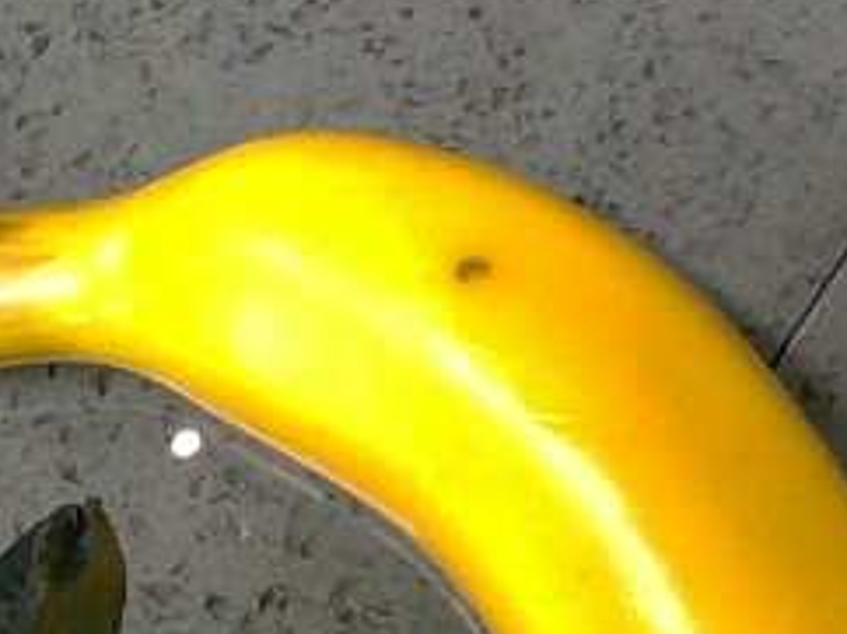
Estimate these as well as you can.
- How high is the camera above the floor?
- It's 6.5 inches up.
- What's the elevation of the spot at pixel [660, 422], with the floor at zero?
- It's 1.5 inches up.
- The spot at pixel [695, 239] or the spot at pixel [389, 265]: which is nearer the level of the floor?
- It's the spot at pixel [695, 239].
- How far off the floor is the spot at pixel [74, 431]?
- It's 0.0 inches up.
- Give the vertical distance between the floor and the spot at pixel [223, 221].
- It's 1.1 inches up.
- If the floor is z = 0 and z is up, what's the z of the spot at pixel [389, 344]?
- It's 1.4 inches up.
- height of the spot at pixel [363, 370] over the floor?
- It's 1.3 inches up.
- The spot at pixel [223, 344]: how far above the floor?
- It's 1.1 inches up.
